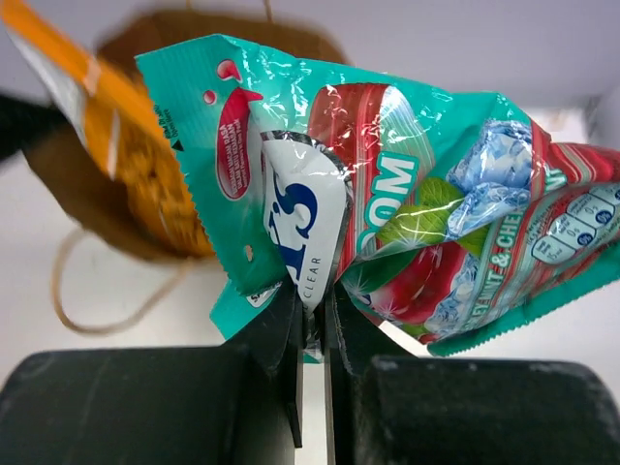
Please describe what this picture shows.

A black gripper holds a crumpled teal packet with red and green artwork, while an orange packet and a brown bag with a handle appear blurred behind it on a white surface.

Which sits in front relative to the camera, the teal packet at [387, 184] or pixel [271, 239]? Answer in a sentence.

In this photo, of the teal packet at [387, 184] and pixel [271, 239], the one closer to the camera is the teal packet at [387, 184].

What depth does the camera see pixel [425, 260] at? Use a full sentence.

The distance from the camera to pixel [425, 260] comes out to 12.5 cm.

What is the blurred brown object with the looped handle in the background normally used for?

It is normally used for carrying goods.

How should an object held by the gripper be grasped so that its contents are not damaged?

Gently, without squeezing too hard.

